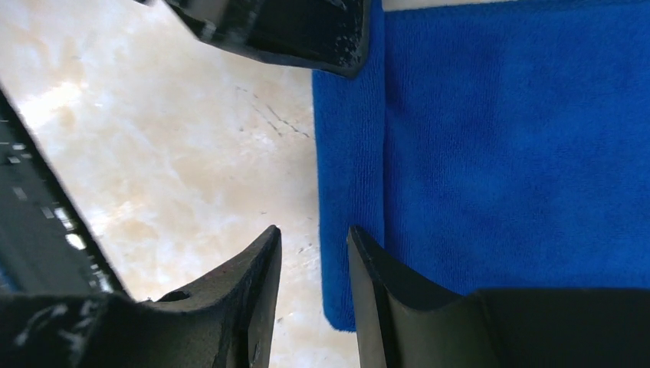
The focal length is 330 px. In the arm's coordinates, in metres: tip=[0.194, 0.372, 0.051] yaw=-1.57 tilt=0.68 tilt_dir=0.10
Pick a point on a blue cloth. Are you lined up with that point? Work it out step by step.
Blue cloth: pixel (484, 130)
Where the gripper would land if it went straight down: (319, 222)
Error right in the image ≈ 0.078 m
Error up in the image ≈ 0.045 m
Image right, in the arm's axes = (cos(yaw), sin(yaw)) = (cos(-1.57), sin(-1.57)) = (0.001, -1.000)
Image up, in the arm's axes = (-sin(yaw), cos(yaw)) = (1.000, 0.001)
Move = error right * image right + error up * image up = 0.078 * (0.001, -1.000) + 0.045 * (1.000, 0.001) = (0.045, -0.078) m
Target = tip + move = (0.194, 0.372) + (0.045, -0.078) = (0.239, 0.294) m
Length of the move = sqrt(0.045^2 + (-0.078)^2) = 0.090 m
Lined up (within 0.02 m)? 0.090 >= 0.02, so no
